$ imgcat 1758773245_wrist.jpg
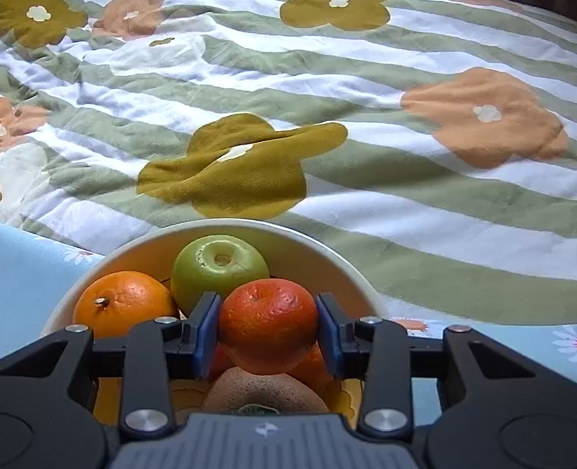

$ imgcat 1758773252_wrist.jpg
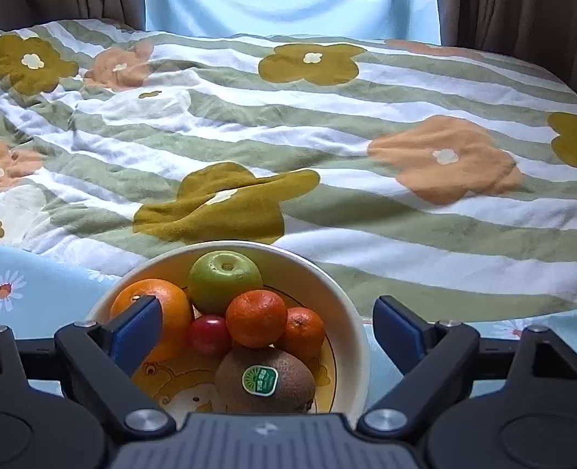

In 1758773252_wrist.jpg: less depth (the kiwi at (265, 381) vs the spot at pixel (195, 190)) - The kiwi at (265, 381).
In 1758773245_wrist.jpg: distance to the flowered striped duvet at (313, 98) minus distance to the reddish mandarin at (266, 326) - 54 cm.
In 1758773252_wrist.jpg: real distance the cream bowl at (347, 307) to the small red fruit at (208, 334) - 9 cm.
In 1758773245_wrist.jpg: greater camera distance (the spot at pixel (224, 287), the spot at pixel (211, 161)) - The spot at pixel (211, 161).
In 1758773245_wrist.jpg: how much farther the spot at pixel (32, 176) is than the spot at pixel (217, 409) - 45 cm.
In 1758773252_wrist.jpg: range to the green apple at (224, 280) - 27 cm.
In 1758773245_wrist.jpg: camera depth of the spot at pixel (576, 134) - 55 cm.
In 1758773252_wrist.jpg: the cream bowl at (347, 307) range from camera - 27 cm.
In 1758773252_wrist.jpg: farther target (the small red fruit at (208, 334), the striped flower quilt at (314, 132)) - The striped flower quilt.
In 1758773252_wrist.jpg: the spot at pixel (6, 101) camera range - 90 cm.
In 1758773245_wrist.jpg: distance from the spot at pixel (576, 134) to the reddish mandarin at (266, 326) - 68 cm.
